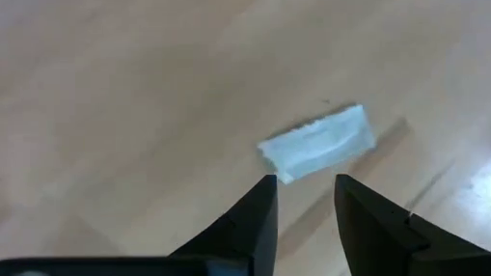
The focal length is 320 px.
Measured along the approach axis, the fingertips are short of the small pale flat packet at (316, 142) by 0.044m.
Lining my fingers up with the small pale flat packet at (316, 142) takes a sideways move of 0.005m right.
